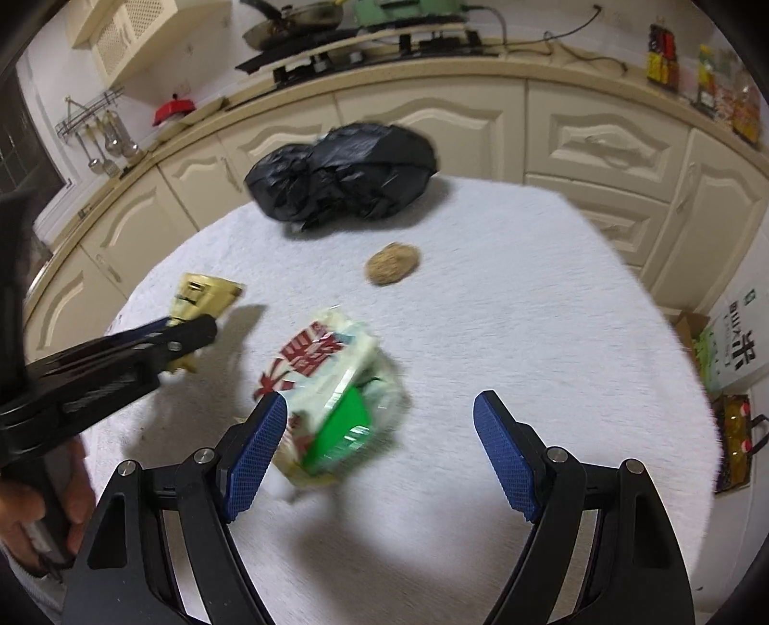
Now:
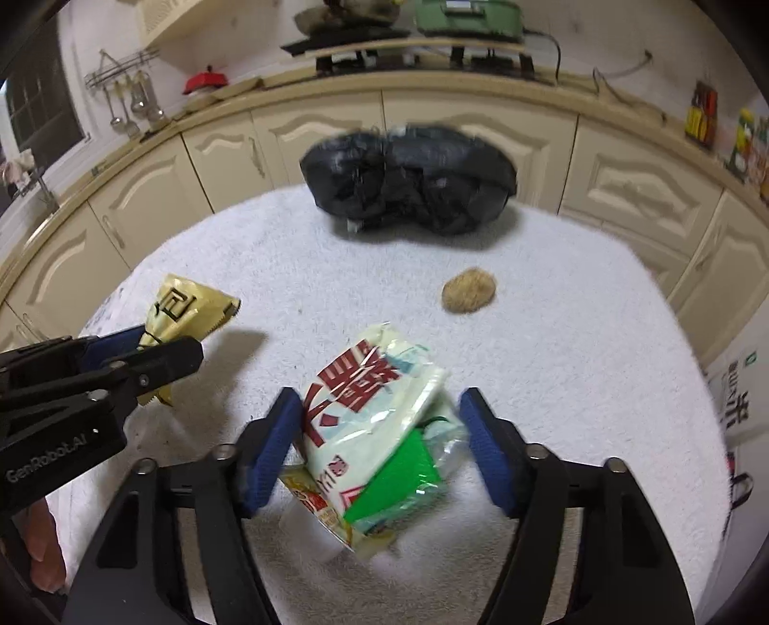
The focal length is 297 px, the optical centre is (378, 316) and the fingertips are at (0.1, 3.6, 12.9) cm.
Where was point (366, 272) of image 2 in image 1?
[308, 265]
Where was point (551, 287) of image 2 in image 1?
[475, 248]
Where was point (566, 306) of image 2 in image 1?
[490, 262]
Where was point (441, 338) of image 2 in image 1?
[366, 309]
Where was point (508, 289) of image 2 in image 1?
[432, 256]
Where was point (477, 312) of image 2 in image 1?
[401, 281]
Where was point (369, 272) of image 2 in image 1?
[311, 264]
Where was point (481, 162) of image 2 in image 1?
[389, 148]
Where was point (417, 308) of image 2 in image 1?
[349, 287]
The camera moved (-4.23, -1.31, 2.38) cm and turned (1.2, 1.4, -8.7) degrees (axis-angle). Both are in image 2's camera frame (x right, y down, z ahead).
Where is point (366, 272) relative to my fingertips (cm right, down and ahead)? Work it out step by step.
In image 1: (308, 265)
Lens distortion: small
With the camera's turn undone = (308, 265) rotated by (-1.2, -1.4, 8.7) degrees = (309, 261)
Shift in x = 309 - 366 = -57 px
Pixels from centre = 309 - 378 = -69 px
Depth = (focal length * move right - pixels from centre * move ahead) / shift = (297 * (-4.23) - (-69) * 2.38) / (-57) = (-1256.31 - (-164.22)) / (-57) = -1092.09 / (-57) = 19.2 cm
Right of the camera = (x - centre x) * depth / focal length = (366 - 378) * 19.2 / 297 = -0.8 cm
Down from the camera = (y - centre y) * depth / focal length = (272 - 316) * 19.2 / 297 = -2.8 cm
Offset = (right, down, depth) - fingertips = (-0.8, -2.8, 19.2) - (0.1, 3.6, 12.9) = (-0.9, -6.4, 6.3) cm
Would the fingertips close on that exact spot? no
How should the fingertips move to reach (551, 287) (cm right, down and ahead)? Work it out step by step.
In image 1: (475, 248)
Lens distortion: too large to triangulate
Depth ~ 16.0 cm
Right of the camera ~ 10.7 cm
Down from the camera ~ -1.8 cm
Offset = (right, down, depth) - fingertips = (10.7, -1.8, 16.0) - (0.1, 3.6, 12.9) = (10.6, -5.4, 3.1) cm
Would the fingertips close on that exact spot? no
